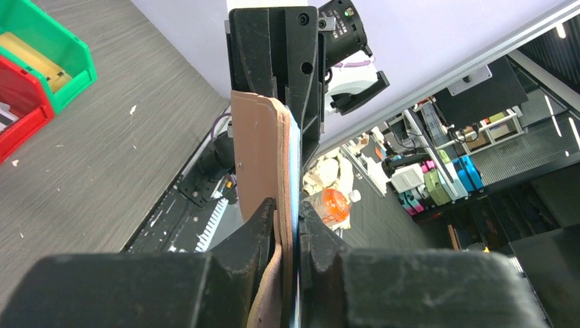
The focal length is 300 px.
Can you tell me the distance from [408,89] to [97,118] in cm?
73.5

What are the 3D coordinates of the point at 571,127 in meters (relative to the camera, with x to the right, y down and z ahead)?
(3.843, -0.525, 3.993)

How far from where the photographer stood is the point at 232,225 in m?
0.681

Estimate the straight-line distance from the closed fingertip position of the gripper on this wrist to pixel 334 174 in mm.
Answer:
882

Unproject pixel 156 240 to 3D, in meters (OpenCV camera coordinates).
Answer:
(-0.237, 0.132, 0.524)

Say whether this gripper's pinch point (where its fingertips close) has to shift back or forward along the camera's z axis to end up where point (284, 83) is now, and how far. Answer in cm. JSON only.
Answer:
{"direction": "forward", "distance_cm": 4.3}

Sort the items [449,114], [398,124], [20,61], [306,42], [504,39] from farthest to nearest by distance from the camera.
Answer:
[398,124], [449,114], [504,39], [20,61], [306,42]

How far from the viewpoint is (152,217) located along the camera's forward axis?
1.764 feet

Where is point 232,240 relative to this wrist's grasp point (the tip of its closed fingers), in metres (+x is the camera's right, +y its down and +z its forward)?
(-0.015, 0.005, -0.061)

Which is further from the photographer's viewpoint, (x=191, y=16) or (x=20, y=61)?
(x=191, y=16)

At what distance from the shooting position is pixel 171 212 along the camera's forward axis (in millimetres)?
571

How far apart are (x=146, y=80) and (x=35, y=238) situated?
1.312ft

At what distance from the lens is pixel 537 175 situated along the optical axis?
3985mm

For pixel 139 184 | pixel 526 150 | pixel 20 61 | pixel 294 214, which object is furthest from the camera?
pixel 526 150

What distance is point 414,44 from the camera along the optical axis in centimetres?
73.1

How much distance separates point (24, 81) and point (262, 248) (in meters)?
0.498

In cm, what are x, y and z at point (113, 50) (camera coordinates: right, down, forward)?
(-38.2, -25.1, 63.4)

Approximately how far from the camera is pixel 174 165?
628 mm

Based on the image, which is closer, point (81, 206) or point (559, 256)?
point (81, 206)

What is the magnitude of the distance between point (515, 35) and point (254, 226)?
0.850 metres

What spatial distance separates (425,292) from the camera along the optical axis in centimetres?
3.1

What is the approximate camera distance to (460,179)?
4.416 meters

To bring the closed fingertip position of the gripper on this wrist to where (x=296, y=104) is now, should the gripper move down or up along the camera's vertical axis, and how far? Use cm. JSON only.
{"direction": "up", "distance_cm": 5.7}

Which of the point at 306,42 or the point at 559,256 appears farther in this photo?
the point at 559,256

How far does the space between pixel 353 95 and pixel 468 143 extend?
482.0 centimetres

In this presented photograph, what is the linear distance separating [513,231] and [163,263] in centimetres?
532.8

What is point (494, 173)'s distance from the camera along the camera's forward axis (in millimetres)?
4292
